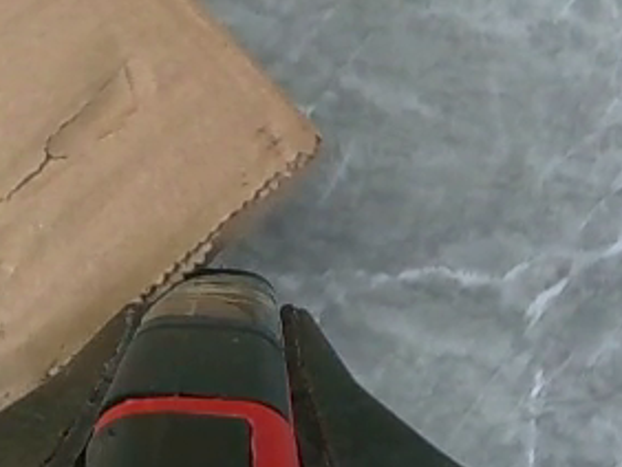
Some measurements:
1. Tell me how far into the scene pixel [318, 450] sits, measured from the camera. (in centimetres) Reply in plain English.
The distance from the camera to pixel [318, 450] is 8.8 centimetres.
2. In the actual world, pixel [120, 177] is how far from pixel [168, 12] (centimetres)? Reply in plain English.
Measured point to point, pixel [120, 177] and pixel [168, 12] are 3.0 centimetres apart.
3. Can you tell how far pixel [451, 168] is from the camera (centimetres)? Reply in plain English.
In camera coordinates, pixel [451, 168] has a depth of 34.7 centimetres.
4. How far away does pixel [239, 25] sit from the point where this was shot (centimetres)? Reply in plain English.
The estimated depth of pixel [239, 25] from the camera is 33.9 centimetres.
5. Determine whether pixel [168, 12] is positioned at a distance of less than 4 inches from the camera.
nope
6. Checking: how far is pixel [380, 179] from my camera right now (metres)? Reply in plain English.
The range from the camera to pixel [380, 179] is 0.344 metres.
